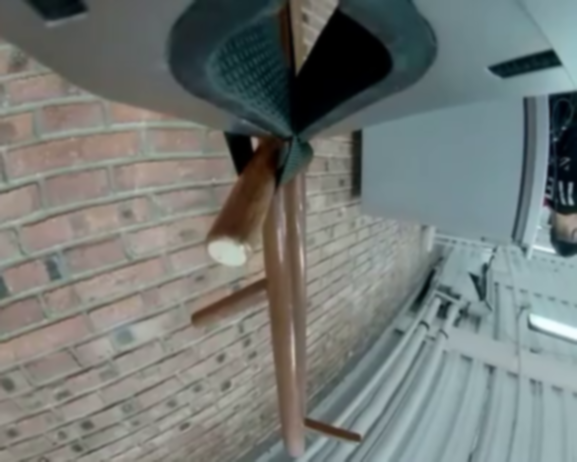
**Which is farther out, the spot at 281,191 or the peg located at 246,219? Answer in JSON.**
{"answer": "spot at 281,191"}

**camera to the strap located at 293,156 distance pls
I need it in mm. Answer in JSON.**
{"answer_mm": 112}

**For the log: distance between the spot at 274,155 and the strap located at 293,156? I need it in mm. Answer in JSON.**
{"answer_mm": 11}

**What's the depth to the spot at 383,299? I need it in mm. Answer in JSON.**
{"answer_mm": 1316}

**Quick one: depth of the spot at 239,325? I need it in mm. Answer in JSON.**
{"answer_mm": 549}

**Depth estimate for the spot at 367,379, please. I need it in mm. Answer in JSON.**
{"answer_mm": 1136}

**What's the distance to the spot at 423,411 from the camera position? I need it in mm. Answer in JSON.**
{"answer_mm": 1085}

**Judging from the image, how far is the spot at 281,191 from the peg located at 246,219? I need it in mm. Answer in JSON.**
{"answer_mm": 56}

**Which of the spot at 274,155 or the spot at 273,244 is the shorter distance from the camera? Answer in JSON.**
{"answer": "spot at 274,155"}

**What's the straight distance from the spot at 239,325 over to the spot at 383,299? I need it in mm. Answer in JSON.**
{"answer_mm": 1095}

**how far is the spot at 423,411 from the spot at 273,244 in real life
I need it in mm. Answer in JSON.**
{"answer_mm": 1832}

